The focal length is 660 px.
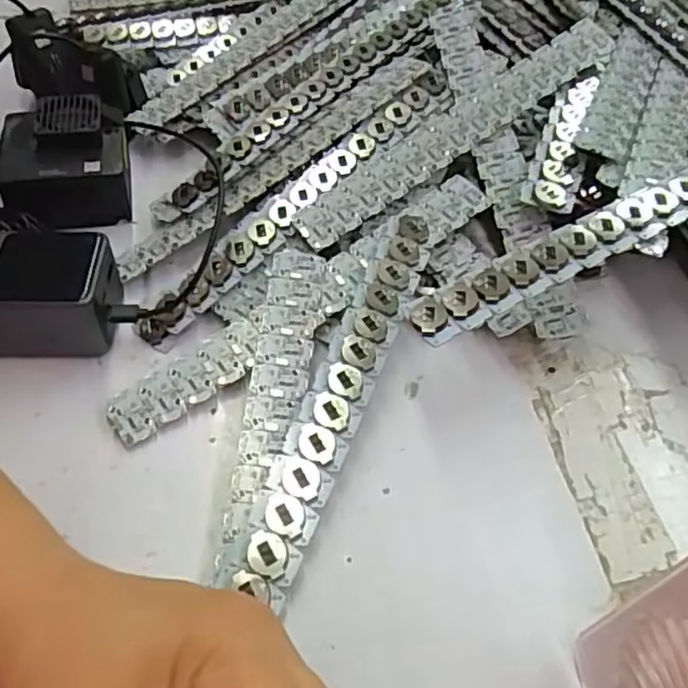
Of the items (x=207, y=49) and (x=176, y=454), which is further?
(x=207, y=49)

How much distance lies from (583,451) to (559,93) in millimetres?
230

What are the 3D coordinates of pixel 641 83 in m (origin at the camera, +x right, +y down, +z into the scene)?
(0.194, -0.171, 0.432)

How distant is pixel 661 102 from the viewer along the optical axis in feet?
1.380

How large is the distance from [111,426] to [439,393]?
17.4 cm

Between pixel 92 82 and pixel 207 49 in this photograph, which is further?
pixel 207 49

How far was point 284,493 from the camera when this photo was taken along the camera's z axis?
30.7 cm

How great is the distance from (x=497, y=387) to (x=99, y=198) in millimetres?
268

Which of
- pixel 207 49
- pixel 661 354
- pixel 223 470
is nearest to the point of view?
pixel 223 470

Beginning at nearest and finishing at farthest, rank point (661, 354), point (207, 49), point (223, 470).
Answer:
point (223, 470), point (661, 354), point (207, 49)

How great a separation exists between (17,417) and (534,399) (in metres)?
0.274

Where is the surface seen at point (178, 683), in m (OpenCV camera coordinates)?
(-0.043, 0.086, 0.174)

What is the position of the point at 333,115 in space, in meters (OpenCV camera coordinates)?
(-0.007, -0.156, 0.435)

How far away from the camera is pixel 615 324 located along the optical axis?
1.317 feet

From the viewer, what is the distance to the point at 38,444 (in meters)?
0.329

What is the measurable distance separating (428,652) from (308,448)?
0.322ft

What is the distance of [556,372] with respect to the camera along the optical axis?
37.8 cm

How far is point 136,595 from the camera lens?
19.5 cm

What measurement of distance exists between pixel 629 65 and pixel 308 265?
263 mm

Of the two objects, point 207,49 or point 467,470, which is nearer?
point 467,470

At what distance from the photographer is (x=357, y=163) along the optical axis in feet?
1.342

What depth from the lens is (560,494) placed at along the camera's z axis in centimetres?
33.8

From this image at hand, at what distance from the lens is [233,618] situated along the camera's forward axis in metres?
0.186
